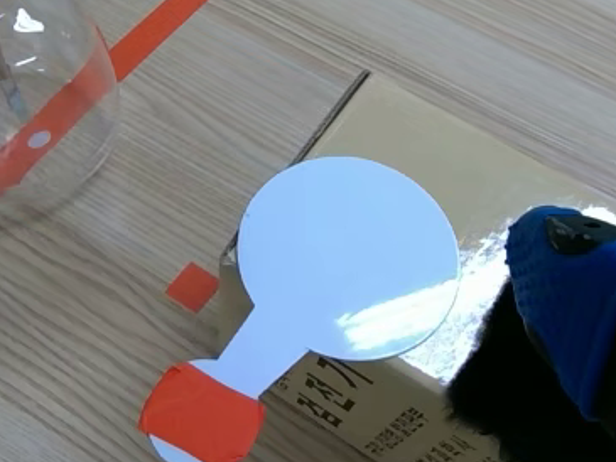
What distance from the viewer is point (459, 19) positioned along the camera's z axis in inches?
16.78

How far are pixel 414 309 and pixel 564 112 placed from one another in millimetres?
245

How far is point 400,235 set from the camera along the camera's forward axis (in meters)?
0.218

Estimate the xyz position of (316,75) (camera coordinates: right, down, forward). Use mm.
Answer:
(5, -93, 389)

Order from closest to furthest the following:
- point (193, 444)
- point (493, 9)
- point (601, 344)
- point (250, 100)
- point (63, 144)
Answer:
point (601, 344)
point (193, 444)
point (63, 144)
point (250, 100)
point (493, 9)

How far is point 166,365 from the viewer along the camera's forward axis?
0.297m

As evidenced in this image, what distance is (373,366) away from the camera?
0.660ft

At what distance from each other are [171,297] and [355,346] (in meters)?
0.138

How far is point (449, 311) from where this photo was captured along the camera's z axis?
20.8cm

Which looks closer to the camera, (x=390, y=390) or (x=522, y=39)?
(x=390, y=390)

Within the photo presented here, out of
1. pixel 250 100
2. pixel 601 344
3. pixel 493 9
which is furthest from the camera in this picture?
pixel 493 9

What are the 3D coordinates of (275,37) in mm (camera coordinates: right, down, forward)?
(-20, -118, 401)

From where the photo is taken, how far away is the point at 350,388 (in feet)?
0.746

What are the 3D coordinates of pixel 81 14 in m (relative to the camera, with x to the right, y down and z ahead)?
(-0.098, -0.094, 0.282)

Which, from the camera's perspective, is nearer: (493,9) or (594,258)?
(594,258)

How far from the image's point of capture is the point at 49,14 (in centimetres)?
26.2

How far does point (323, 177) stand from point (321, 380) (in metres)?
0.073

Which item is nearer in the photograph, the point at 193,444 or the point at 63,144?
the point at 193,444

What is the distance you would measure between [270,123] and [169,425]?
0.715ft

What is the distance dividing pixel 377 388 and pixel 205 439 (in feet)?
0.192

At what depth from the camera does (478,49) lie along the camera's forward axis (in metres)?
0.414

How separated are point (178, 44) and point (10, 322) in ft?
0.616

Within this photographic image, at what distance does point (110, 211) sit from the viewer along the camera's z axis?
33.1 cm
